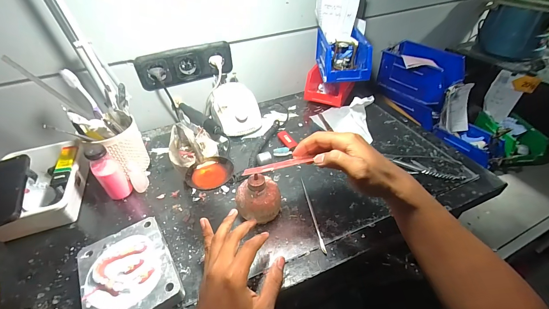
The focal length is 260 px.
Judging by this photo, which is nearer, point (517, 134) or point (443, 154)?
point (443, 154)

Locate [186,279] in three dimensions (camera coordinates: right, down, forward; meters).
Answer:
(-0.128, 0.182, 0.376)

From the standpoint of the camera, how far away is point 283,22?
0.687 meters

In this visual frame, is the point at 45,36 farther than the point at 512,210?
No

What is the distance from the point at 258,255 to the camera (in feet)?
1.314

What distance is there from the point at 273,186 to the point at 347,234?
144 mm

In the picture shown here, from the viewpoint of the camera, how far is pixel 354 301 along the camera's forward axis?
592 mm

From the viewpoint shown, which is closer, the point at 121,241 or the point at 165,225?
the point at 121,241

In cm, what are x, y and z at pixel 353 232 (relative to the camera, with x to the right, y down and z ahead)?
(12.9, 12.7, 42.5)

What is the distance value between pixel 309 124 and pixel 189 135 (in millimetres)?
326

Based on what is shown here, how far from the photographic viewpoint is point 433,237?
0.321 m

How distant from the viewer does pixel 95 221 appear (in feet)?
1.609

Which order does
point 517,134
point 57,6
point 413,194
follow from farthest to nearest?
point 517,134 → point 57,6 → point 413,194

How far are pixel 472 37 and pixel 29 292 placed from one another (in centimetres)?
137.9

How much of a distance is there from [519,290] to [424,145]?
32.4cm

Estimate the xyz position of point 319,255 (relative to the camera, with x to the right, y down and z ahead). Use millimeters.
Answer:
(69, 154, 398)

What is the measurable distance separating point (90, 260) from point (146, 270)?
0.088 metres

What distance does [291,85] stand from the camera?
0.788 m

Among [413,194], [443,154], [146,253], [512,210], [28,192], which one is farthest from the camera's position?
[512,210]

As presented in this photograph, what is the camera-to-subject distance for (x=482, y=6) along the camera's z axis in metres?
0.881

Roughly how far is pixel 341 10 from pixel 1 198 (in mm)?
755

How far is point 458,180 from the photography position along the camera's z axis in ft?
1.606

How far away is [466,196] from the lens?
46.9cm
